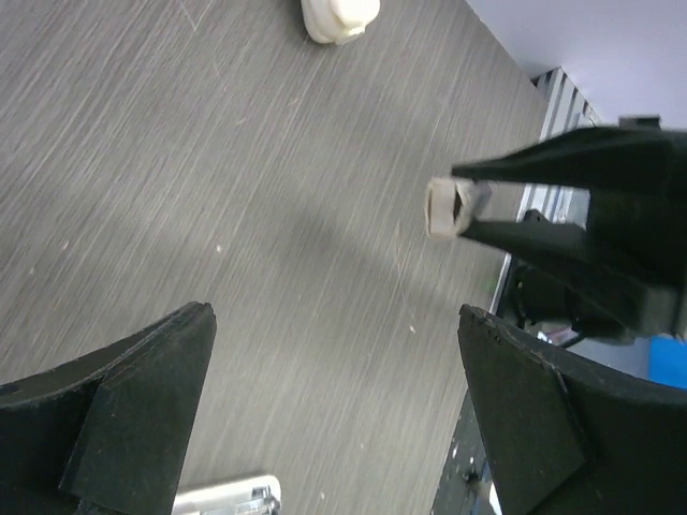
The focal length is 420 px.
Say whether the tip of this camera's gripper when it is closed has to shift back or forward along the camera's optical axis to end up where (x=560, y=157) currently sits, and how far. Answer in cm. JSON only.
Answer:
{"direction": "forward", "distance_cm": 4.2}

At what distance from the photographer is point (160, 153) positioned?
27.6 cm

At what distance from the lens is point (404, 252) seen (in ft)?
1.282

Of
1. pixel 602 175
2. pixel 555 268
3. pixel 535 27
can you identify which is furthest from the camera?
pixel 535 27

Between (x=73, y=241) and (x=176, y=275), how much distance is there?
0.062 metres

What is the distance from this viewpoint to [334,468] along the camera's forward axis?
34.0 centimetres

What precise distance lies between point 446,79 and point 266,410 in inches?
14.17

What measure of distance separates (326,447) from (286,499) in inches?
1.87

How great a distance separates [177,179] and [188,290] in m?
0.075

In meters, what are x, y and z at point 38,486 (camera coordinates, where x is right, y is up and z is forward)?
(-0.048, -0.035, 0.065)

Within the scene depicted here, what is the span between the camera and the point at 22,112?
0.236 m

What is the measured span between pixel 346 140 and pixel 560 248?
212 millimetres

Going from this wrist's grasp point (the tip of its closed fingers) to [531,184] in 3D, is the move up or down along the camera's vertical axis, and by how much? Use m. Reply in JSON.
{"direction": "up", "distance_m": 0.056}

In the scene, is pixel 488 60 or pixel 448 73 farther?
pixel 488 60

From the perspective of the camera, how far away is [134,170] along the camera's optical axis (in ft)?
0.876

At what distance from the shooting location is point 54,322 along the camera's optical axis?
24.0 cm

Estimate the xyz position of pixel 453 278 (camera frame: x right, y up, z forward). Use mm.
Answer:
(110, -19, 426)

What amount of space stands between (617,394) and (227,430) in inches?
10.91

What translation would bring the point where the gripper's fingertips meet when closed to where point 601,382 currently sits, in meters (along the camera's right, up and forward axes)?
(0.051, -0.005, -0.072)

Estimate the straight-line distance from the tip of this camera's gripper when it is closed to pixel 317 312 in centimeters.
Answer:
19.1

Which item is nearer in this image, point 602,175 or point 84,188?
point 602,175

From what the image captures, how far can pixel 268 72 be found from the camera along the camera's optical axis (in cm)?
32.1

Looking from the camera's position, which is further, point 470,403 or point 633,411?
point 470,403

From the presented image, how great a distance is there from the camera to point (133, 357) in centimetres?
9.2

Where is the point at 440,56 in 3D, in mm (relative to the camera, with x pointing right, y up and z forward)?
(98, 208, 429)

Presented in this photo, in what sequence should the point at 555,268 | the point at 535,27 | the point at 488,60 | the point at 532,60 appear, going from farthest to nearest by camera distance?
the point at 532,60 > the point at 535,27 > the point at 488,60 > the point at 555,268

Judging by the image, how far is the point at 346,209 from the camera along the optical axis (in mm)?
357
